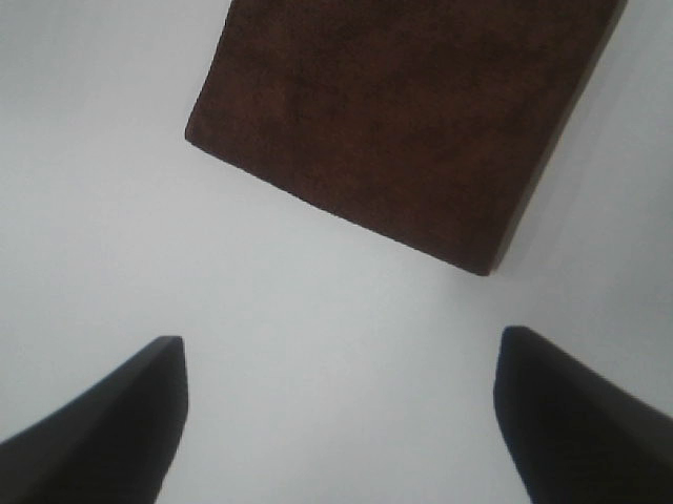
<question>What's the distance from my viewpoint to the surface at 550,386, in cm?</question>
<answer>9.4 cm</answer>
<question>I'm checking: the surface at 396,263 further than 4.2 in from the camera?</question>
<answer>Yes</answer>
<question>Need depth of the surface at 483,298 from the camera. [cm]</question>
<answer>24.4 cm</answer>
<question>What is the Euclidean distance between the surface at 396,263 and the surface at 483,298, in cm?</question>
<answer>4.3 cm</answer>
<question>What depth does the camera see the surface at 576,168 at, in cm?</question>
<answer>22.9 cm</answer>
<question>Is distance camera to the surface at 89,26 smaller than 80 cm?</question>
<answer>Yes</answer>
